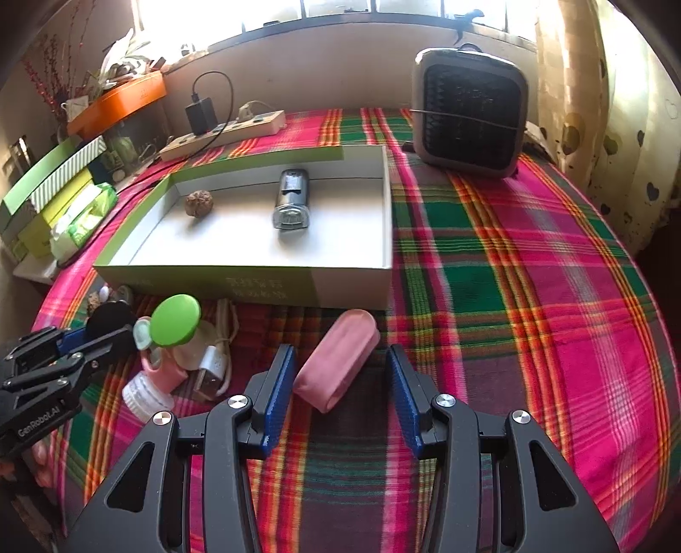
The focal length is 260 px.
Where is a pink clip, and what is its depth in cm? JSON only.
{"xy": [334, 363], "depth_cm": 10.7}
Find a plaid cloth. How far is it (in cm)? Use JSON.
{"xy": [519, 302], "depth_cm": 13.6}
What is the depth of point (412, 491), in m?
0.08
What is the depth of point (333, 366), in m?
0.11
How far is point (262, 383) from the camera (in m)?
0.09
